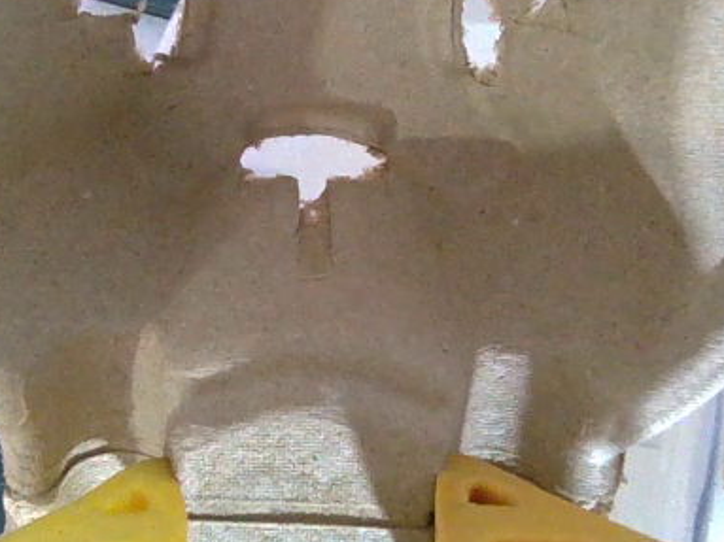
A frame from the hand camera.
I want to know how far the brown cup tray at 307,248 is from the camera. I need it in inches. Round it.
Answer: 4 in
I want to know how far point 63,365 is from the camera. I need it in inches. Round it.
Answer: 3 in
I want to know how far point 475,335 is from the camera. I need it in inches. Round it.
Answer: 4 in
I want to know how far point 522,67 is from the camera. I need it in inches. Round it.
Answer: 4 in
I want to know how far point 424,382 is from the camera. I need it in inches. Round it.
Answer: 3 in
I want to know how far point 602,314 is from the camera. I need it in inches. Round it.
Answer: 4 in
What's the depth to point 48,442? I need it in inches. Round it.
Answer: 3 in
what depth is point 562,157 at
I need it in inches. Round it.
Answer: 4 in
